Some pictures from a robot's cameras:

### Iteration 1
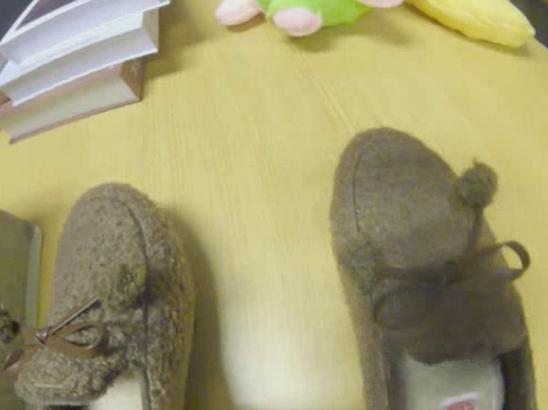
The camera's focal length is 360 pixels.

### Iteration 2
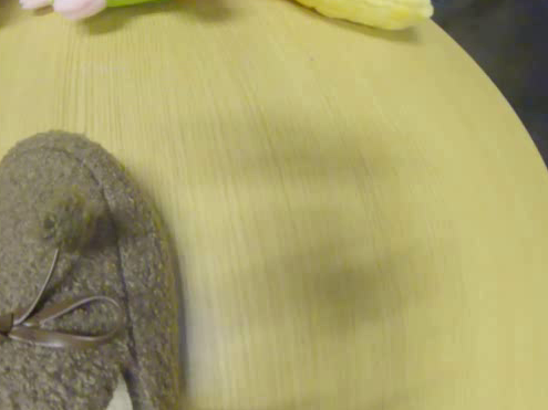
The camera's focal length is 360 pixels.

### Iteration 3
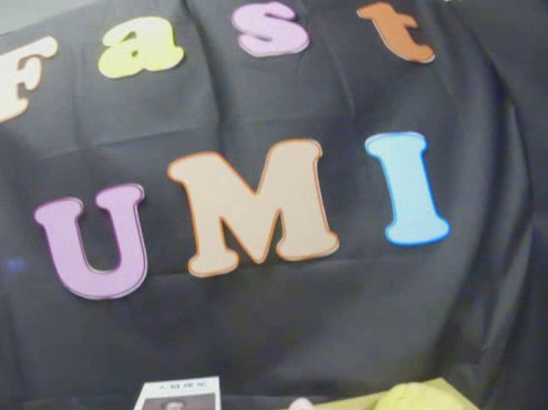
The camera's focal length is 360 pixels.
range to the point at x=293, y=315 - 0.859 m.
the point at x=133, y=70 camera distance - 0.891 m.
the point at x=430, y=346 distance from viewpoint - 0.820 m.
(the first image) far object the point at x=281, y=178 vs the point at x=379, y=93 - The point at x=379, y=93.
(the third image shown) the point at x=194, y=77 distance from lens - 0.905 m.
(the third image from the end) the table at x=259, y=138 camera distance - 0.275 m.
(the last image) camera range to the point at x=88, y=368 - 0.802 m.
